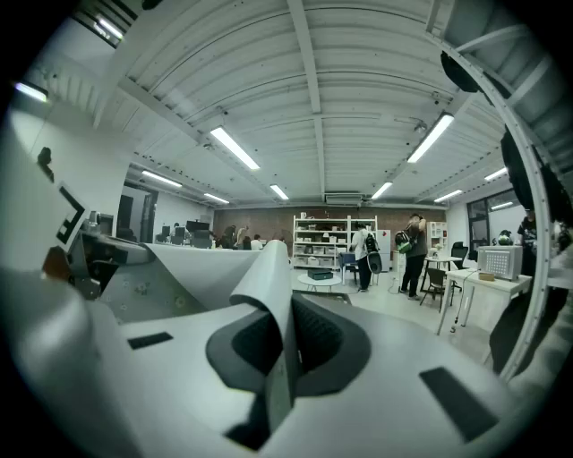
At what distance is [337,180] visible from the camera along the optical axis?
3796 mm

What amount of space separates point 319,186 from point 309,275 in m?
3.522

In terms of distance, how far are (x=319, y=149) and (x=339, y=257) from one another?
2.576m

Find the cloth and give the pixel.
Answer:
[215,269]

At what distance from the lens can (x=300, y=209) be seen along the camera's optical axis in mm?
5374

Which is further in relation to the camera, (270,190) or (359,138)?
(270,190)

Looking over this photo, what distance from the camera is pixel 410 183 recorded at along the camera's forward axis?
10.676 feet

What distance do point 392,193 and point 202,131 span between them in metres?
5.804

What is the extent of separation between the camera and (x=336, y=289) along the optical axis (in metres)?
2.833

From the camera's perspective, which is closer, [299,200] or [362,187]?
[362,187]

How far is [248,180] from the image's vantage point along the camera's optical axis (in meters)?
3.656

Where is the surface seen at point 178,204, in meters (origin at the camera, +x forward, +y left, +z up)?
(4.558, 4.652, 0.952)

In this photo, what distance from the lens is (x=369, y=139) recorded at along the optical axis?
1988 mm

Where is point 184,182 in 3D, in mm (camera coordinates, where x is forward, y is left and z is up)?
(3551, 3434, 1463)

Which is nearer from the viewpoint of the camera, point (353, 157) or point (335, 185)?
point (353, 157)

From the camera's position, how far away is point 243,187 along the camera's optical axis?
4607mm

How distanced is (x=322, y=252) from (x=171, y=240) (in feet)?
16.644

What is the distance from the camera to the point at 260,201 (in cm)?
560.3
